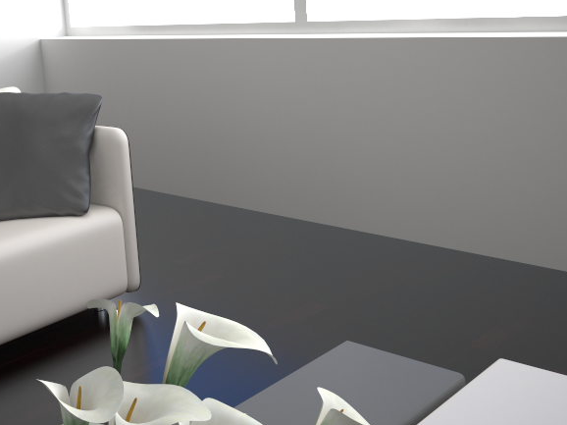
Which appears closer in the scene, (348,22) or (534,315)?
(534,315)

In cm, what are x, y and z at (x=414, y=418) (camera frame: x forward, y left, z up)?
(177, -25, -38)

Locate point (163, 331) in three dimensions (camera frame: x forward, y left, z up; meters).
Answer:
(3.02, 0.41, -0.39)

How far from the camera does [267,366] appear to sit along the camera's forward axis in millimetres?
2724

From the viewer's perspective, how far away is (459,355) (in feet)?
8.96

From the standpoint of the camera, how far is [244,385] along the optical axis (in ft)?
8.58

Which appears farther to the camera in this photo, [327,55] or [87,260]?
[327,55]

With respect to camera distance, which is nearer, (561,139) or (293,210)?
(561,139)

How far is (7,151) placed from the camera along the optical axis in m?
3.07

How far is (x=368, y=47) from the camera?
3686 mm

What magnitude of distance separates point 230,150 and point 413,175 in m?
1.10

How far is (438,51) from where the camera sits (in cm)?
346

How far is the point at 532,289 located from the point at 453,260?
1.30ft

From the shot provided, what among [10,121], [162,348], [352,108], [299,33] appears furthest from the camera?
[299,33]

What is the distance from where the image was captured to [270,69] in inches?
161

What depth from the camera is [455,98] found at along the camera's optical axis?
3472 mm

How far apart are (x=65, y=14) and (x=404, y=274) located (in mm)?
3180

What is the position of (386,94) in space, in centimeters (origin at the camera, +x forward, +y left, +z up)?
(369, -44, 50)

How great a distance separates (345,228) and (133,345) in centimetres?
141

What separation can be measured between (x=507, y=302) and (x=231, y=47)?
1.89 m

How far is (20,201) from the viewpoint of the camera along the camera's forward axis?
302 cm

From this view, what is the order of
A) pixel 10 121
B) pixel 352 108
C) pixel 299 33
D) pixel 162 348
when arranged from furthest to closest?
pixel 299 33, pixel 352 108, pixel 10 121, pixel 162 348

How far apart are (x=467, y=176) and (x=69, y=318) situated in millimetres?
1632
